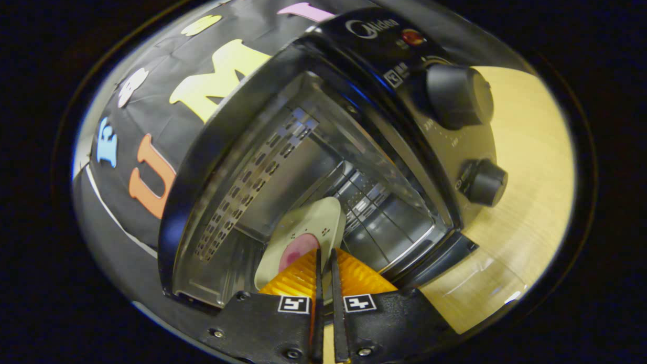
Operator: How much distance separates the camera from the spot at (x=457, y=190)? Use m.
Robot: Approx. 0.075 m
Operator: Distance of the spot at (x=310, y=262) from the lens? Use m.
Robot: Approx. 0.107 m
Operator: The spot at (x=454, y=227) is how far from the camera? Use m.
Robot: Approx. 0.098 m
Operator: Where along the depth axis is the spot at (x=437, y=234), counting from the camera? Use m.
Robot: Approx. 0.107 m
